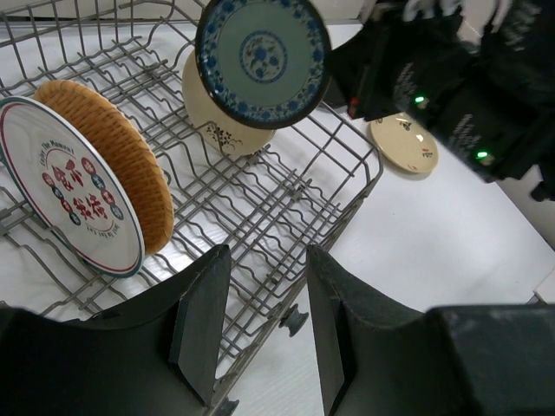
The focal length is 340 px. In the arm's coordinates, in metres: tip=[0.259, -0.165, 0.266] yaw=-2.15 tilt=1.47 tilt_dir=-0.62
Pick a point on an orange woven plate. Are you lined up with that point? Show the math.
Orange woven plate: at (97, 119)
Going straight down, the gripper lands at: (193, 355)
Error right in the picture ≈ -0.111 m
Error up in the picture ≈ 0.134 m
Picture right, in the arm's axes = (cos(yaw), sin(yaw)) = (cos(-2.15), sin(-2.15)) = (-0.547, -0.837)
Picture up, in the arm's axes = (-sin(yaw), cos(yaw)) = (0.837, -0.547)
Move = error right × picture right + error up × picture up = -0.111 × (-0.547, -0.837) + 0.134 × (0.837, -0.547) = (0.173, 0.020) m
Goal = tip + move = (0.259, -0.165) + (0.173, 0.020) = (0.432, -0.145) m
Distance to move = √(0.173² + 0.020²) = 0.174 m
Lined up (within 0.02 m)? 0.174 ≥ 0.02, so no
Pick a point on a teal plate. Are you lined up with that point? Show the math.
Teal plate: at (263, 49)
Going straight down, the gripper lands at: (193, 355)
Error right in the picture ≈ 0.015 m
Error up in the picture ≈ 0.276 m
Picture right, in the arm's axes = (cos(yaw), sin(yaw)) = (cos(-2.15), sin(-2.15)) = (-0.547, -0.837)
Picture up, in the arm's axes = (-sin(yaw), cos(yaw)) = (0.837, -0.547)
Move = error right × picture right + error up × picture up = 0.015 × (-0.547, -0.837) + 0.276 × (0.837, -0.547) = (0.223, -0.164) m
Goal = tip + move = (0.259, -0.165) + (0.223, -0.164) = (0.482, -0.329) m
Distance to move = √(0.223² + (-0.164)²) = 0.277 m
Lined up (within 0.02 m)? 0.277 ≥ 0.02, so no
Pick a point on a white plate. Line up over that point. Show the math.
White plate: at (68, 184)
Going straight down, the gripper lands at: (193, 355)
Error right in the picture ≈ -0.139 m
Error up in the picture ≈ 0.122 m
Picture right, in the arm's axes = (cos(yaw), sin(yaw)) = (cos(-2.15), sin(-2.15)) = (-0.547, -0.837)
Picture up, in the arm's axes = (-sin(yaw), cos(yaw)) = (0.837, -0.547)
Move = error right × picture right + error up × picture up = -0.139 × (-0.547, -0.837) + 0.122 × (0.837, -0.547) = (0.178, 0.050) m
Goal = tip + move = (0.259, -0.165) + (0.178, 0.050) = (0.437, -0.115) m
Distance to move = √(0.178² + 0.050²) = 0.185 m
Lined up before moving (within 0.02 m)? 0.185 ≥ 0.02, so no
